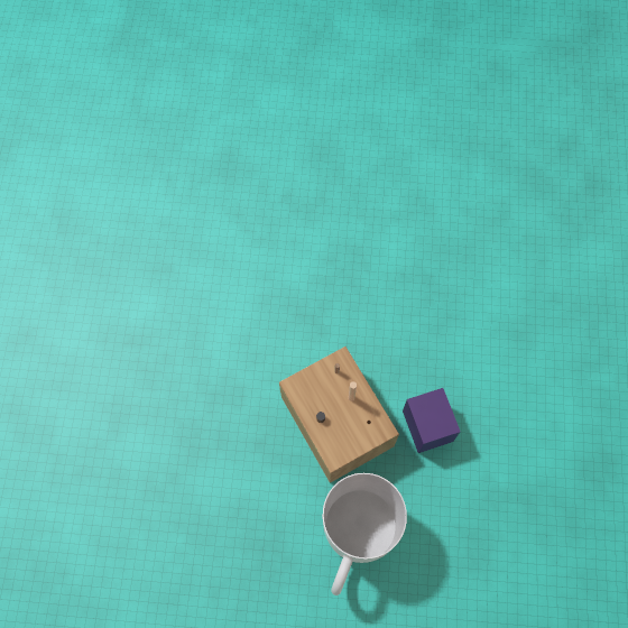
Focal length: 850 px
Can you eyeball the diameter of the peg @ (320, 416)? 9 mm
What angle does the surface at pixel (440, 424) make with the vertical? 90°
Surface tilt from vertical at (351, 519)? 90°
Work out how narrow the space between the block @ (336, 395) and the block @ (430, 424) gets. 22 mm
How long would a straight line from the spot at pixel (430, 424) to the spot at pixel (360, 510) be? 120 mm
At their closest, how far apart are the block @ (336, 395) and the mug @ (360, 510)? 15 mm
